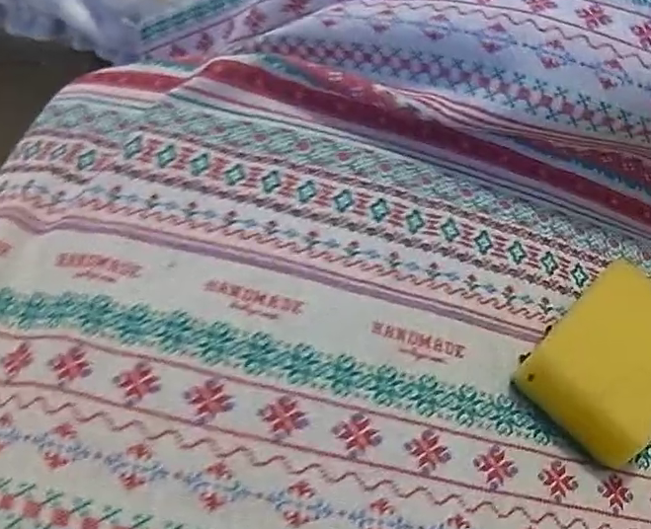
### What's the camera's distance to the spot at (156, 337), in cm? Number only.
23.1

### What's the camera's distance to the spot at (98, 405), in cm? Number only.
21.1

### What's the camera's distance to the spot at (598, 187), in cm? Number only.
33.5

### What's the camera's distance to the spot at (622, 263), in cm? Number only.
26.3

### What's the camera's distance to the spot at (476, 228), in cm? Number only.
30.0

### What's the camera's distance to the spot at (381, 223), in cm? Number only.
28.9

